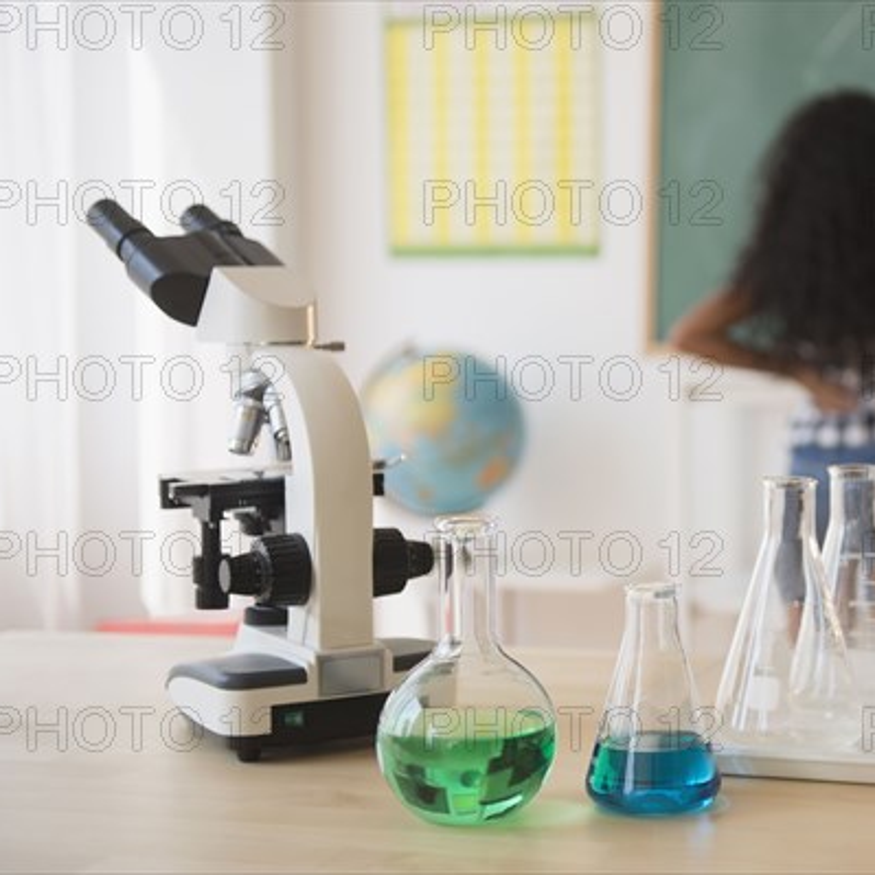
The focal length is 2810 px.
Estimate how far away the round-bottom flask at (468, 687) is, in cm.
138.0
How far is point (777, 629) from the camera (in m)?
1.477
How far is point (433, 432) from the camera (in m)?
3.498
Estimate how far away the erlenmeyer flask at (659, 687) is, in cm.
139.7
